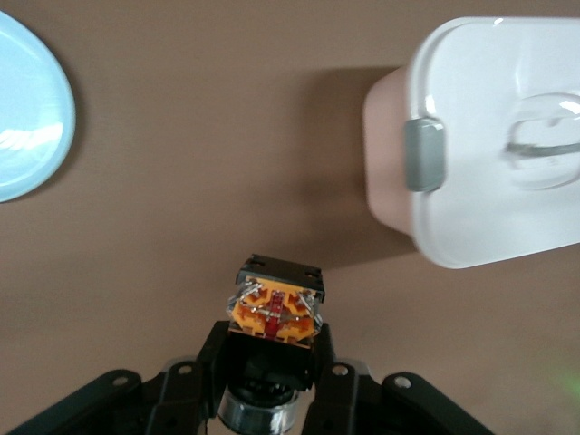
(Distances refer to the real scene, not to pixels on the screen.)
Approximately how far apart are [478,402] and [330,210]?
0.46 m

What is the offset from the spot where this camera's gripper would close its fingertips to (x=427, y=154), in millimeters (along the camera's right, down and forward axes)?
(131, -122, 149)

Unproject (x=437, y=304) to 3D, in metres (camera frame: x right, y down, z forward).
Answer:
(0.226, 0.129, 0.548)

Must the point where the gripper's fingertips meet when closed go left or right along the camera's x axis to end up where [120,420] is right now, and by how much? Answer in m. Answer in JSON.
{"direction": "left", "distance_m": 0.041}

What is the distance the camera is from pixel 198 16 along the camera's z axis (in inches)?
15.02

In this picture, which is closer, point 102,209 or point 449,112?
point 449,112

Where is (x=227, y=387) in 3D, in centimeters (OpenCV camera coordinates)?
(-2.6, 6.5, 13.7)

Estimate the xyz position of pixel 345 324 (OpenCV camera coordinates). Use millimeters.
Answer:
(76, 148, 503)

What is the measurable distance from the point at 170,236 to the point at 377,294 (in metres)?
0.30

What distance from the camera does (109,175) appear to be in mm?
380

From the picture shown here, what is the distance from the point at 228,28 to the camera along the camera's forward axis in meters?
0.39

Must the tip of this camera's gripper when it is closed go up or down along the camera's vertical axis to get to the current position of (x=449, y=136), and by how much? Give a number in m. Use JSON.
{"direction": "up", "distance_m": 0.140}

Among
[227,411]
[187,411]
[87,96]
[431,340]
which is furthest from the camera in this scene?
[431,340]

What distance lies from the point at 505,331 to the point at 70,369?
0.66 m

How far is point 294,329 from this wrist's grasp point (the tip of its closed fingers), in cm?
4.3

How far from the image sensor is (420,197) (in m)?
0.33

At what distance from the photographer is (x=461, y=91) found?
316mm

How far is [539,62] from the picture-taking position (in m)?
0.34

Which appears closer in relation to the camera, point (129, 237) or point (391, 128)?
point (391, 128)

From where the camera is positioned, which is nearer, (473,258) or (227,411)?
(227,411)

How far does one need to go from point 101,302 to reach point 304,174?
284 millimetres

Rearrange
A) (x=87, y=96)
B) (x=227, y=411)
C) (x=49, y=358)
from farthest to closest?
1. (x=49, y=358)
2. (x=87, y=96)
3. (x=227, y=411)

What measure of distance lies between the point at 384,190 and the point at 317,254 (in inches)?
4.95

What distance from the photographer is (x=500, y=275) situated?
1.904ft

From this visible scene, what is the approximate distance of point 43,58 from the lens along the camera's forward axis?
1.099 ft

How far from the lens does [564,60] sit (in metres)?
0.34

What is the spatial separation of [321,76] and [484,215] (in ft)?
0.81
